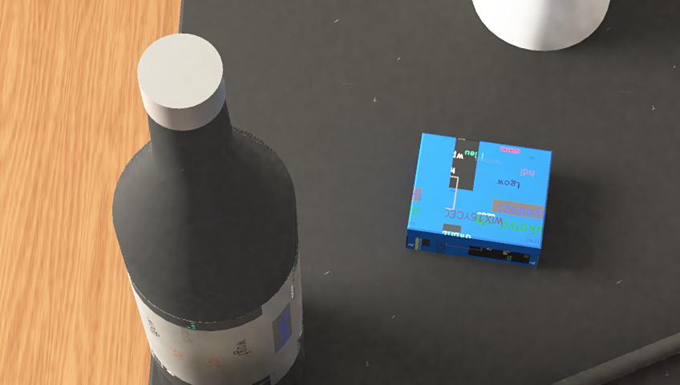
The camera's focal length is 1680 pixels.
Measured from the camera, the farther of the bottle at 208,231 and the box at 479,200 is the box.
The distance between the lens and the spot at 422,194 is 34.3 inches.
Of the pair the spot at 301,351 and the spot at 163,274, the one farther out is the spot at 301,351.
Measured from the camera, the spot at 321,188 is 35.5 inches away.
